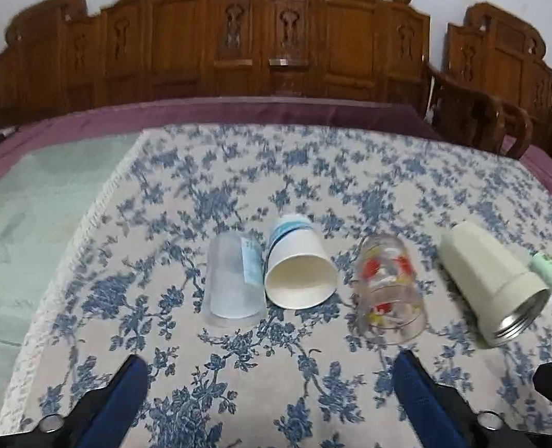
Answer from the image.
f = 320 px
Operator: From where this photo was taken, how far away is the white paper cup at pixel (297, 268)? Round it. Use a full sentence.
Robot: From the viewpoint of this photo, the white paper cup at pixel (297, 268) is 0.29 metres away.
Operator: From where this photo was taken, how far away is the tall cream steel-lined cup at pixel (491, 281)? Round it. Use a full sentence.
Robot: From the viewpoint of this photo, the tall cream steel-lined cup at pixel (491, 281) is 0.26 metres away.
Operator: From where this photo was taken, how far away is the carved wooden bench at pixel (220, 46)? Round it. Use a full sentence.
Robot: From the viewpoint of this photo, the carved wooden bench at pixel (220, 46) is 1.15 metres away.
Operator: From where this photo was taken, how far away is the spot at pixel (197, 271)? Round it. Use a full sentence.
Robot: From the viewpoint of this photo, the spot at pixel (197, 271) is 0.35 metres away.
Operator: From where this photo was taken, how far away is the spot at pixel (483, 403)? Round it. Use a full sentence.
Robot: From the viewpoint of this photo, the spot at pixel (483, 403) is 0.23 metres away.
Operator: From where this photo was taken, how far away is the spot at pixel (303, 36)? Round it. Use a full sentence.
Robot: From the viewpoint of this photo, the spot at pixel (303, 36) is 1.13 metres away.
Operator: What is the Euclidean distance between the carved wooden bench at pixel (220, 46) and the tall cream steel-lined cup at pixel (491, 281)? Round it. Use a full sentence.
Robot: The real-world distance between the carved wooden bench at pixel (220, 46) and the tall cream steel-lined cup at pixel (491, 281) is approximately 1.26 metres.
